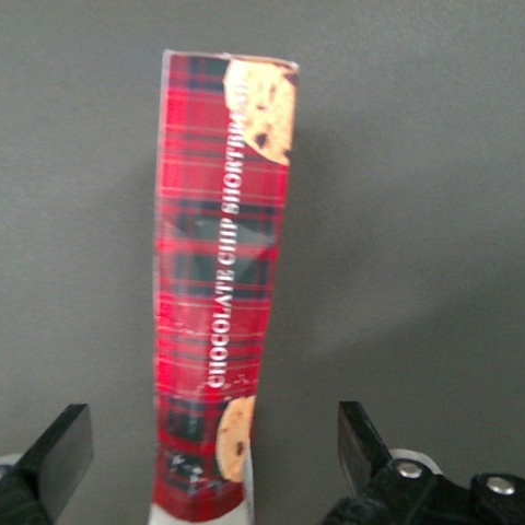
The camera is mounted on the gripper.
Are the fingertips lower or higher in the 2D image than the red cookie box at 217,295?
lower
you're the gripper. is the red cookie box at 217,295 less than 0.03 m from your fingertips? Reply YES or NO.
NO
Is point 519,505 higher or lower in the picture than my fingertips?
lower
